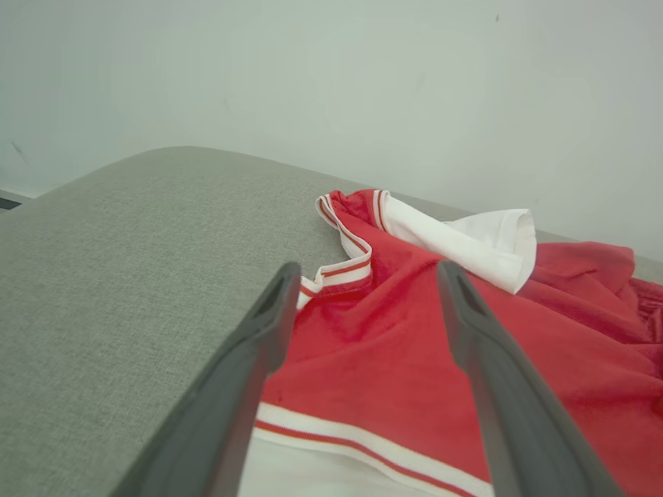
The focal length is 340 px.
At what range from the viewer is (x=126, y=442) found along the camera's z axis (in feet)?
0.522

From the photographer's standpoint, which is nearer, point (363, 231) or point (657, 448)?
point (657, 448)

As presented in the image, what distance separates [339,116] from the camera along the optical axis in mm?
585

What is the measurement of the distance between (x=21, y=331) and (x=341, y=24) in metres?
0.548

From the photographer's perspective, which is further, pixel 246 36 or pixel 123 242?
pixel 246 36

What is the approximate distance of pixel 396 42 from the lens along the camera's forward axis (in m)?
0.520

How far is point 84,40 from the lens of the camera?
0.604m

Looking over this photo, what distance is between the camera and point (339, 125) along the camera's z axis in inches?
23.34

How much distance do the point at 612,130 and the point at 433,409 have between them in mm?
600

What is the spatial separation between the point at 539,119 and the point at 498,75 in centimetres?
10.0

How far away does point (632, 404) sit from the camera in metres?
0.181

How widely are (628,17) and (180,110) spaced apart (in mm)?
736

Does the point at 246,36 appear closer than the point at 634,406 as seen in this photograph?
No

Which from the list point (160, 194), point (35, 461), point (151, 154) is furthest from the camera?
point (151, 154)

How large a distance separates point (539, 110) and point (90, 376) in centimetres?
64.8

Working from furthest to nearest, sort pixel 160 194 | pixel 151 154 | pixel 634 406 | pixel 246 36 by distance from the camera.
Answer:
pixel 246 36, pixel 151 154, pixel 160 194, pixel 634 406

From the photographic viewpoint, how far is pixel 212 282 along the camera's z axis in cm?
24.5

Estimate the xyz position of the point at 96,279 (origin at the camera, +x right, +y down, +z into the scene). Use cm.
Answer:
(-15.9, 2.1, 23.6)

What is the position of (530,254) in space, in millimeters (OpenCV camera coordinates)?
(164, 5, 258)

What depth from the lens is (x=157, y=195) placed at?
34.4 cm

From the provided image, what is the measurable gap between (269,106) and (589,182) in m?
0.583

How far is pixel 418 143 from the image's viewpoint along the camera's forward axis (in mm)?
579

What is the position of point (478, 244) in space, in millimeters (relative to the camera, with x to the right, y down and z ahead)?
(112, -3, 245)
